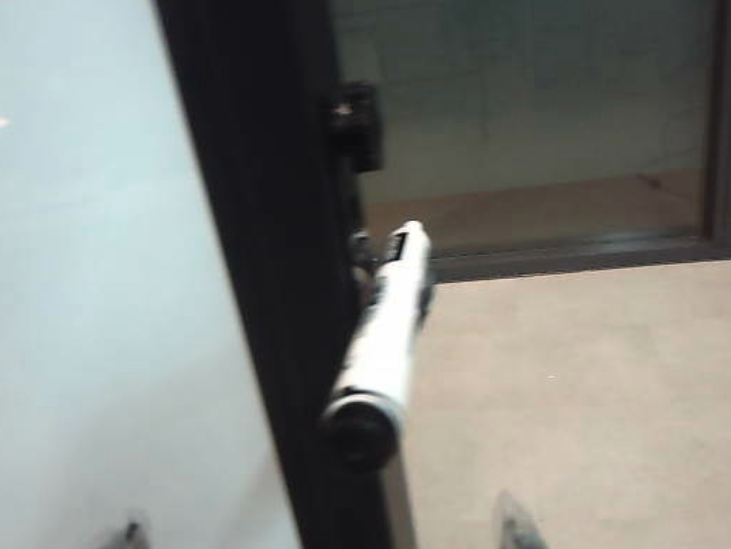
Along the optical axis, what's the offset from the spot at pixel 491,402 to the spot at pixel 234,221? -1.17m
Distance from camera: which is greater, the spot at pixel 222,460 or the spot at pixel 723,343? the spot at pixel 723,343
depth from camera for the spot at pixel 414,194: 1.79m
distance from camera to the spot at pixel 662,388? 1.30m
